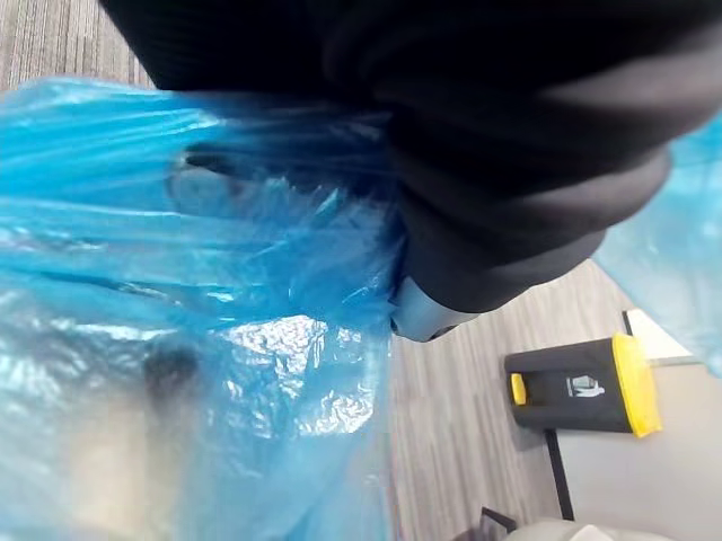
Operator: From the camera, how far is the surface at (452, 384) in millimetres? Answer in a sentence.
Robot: From the lens, the surface at (452, 384) is about 1113mm away.
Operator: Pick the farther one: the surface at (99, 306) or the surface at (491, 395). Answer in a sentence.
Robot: Of the surface at (99, 306) and the surface at (491, 395), the one sitting further away is the surface at (491, 395).
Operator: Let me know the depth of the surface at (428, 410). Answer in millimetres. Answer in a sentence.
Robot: The image puts the surface at (428, 410) at a depth of 1004mm.
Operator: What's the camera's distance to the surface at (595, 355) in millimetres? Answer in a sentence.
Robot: The surface at (595, 355) is at a depth of 1206mm.
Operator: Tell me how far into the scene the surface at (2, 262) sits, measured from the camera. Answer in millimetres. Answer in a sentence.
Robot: The camera is separated from the surface at (2, 262) by 125mm.
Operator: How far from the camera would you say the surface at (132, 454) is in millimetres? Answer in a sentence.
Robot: The surface at (132, 454) is at a depth of 144mm.
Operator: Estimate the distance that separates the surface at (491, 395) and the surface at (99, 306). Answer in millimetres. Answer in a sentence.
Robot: The distance separating the surface at (491, 395) and the surface at (99, 306) is roughly 1332mm.
